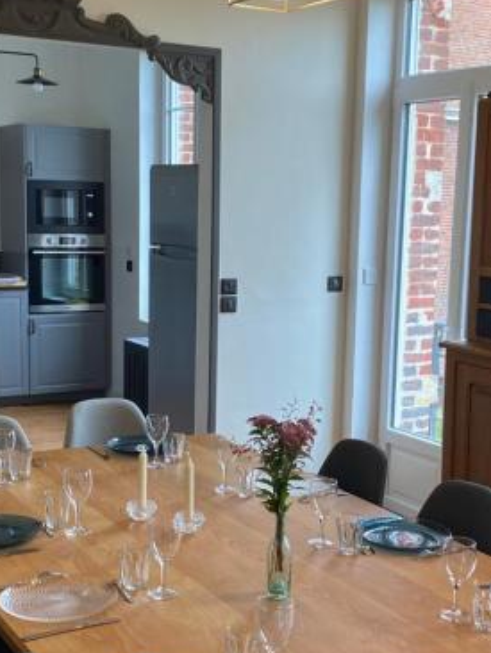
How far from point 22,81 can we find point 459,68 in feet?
12.8

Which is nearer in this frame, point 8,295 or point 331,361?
point 331,361

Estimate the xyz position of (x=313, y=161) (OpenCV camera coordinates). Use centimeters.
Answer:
(36, -86, 550)

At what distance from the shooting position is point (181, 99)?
7560mm

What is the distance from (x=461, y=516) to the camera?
3.05 metres

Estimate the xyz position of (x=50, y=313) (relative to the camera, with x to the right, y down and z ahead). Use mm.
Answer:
(-1484, -100, 8043)

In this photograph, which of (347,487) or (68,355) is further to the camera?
(68,355)

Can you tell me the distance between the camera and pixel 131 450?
3.54 meters

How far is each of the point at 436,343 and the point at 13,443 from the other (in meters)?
2.74

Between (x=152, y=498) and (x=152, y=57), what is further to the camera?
(x=152, y=57)

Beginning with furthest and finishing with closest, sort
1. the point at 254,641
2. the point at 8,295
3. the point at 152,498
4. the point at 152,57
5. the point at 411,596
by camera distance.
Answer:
the point at 8,295 → the point at 152,57 → the point at 152,498 → the point at 411,596 → the point at 254,641

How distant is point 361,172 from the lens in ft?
18.2

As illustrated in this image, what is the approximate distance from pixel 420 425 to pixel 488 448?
4.94 ft

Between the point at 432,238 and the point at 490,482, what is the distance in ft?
5.57

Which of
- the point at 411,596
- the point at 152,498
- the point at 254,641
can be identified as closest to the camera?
the point at 254,641

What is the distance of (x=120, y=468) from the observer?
3.39m

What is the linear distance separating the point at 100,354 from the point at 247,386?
10.1ft

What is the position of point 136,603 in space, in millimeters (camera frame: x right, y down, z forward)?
(-242, 619, 2324)

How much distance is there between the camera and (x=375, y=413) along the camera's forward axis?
5.74 meters

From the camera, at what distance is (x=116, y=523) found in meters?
2.86

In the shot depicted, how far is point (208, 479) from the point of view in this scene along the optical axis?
3325 mm

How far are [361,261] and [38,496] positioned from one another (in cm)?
297

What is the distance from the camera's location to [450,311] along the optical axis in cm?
518
